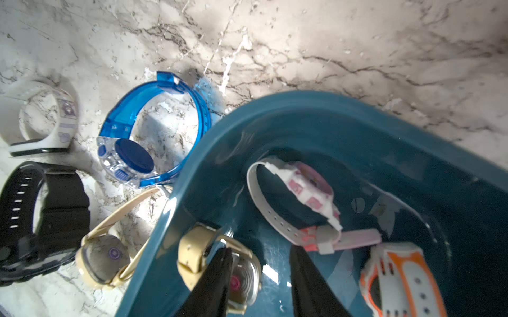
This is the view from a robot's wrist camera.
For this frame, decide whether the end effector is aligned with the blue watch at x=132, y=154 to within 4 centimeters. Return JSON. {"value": false}
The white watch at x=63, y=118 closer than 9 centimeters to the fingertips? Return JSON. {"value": false}
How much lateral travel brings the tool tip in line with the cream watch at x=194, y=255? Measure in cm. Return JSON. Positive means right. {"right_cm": -2.8}
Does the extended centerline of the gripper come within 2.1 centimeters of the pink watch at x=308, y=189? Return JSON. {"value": false}
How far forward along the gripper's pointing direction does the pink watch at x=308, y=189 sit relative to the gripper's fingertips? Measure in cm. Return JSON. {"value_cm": 1.6}
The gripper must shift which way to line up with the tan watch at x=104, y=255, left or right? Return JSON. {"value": "left"}
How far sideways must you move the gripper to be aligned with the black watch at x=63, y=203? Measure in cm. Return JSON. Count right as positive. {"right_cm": -14.5}
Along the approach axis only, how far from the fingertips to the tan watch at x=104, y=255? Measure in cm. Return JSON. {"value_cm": 2.5}
